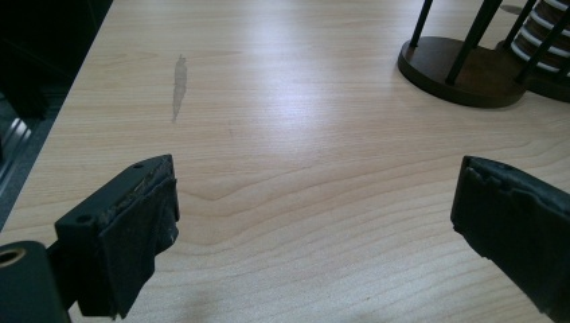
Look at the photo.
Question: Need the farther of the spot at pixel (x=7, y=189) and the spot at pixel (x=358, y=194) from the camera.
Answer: Between the spot at pixel (x=358, y=194) and the spot at pixel (x=7, y=189), the one that lies farther from the camera is the spot at pixel (x=7, y=189).

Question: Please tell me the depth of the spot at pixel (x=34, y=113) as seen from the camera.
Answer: The camera sees the spot at pixel (x=34, y=113) at a depth of 113.4 cm.

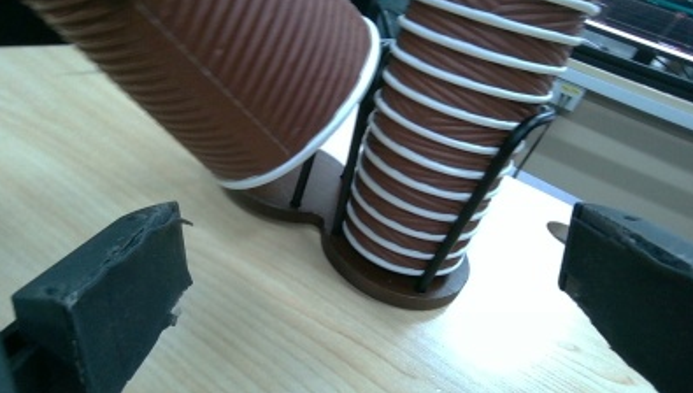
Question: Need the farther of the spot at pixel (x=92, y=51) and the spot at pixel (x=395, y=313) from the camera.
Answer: Between the spot at pixel (x=395, y=313) and the spot at pixel (x=92, y=51), the one that lies farther from the camera is the spot at pixel (x=395, y=313).

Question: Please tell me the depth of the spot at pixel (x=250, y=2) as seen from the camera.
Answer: The camera sees the spot at pixel (x=250, y=2) at a depth of 10.2 cm.

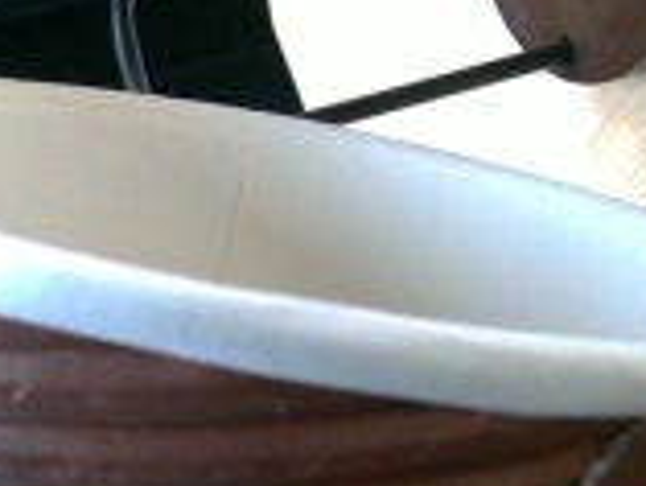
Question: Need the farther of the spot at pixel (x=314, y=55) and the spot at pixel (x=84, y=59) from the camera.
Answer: Between the spot at pixel (x=84, y=59) and the spot at pixel (x=314, y=55), the one that lies farther from the camera is the spot at pixel (x=84, y=59).

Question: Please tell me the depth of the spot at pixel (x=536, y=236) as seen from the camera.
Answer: The camera sees the spot at pixel (x=536, y=236) at a depth of 10.9 cm.

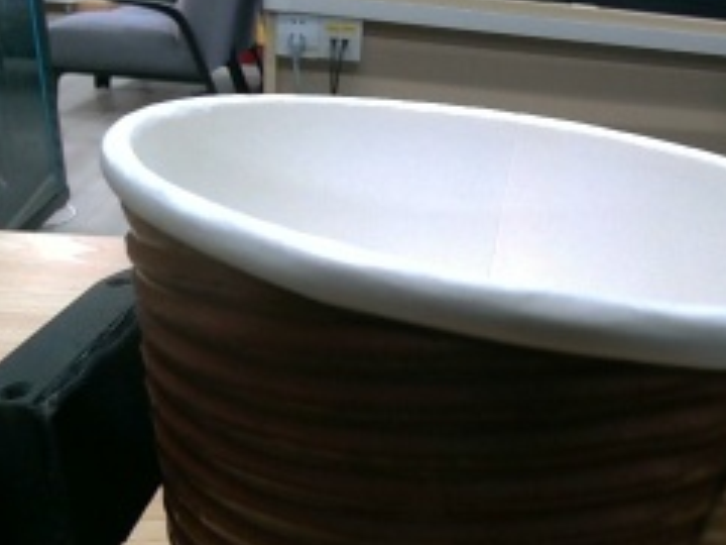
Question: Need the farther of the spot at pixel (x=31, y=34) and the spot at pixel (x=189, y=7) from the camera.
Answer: Between the spot at pixel (x=189, y=7) and the spot at pixel (x=31, y=34), the one that lies farther from the camera is the spot at pixel (x=189, y=7).

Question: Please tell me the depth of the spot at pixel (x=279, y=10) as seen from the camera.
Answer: The camera sees the spot at pixel (x=279, y=10) at a depth of 129.9 cm.

